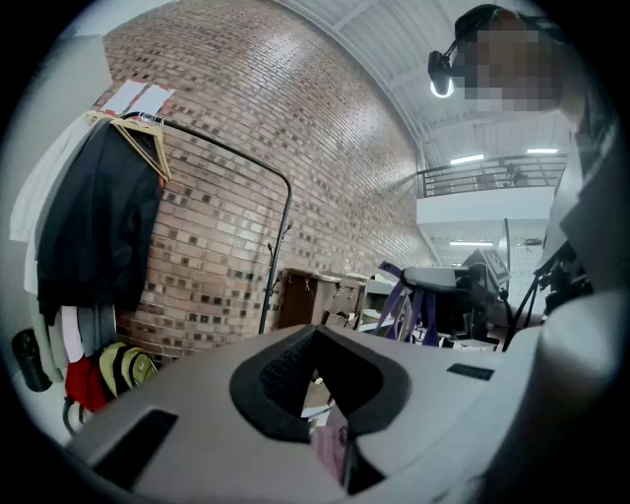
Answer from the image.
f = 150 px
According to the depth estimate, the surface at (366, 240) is 1.7 m from the camera.
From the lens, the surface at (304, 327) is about 0.1 m away.
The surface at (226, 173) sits 0.8 m from the camera.
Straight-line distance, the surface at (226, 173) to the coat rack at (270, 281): 0.7 m.
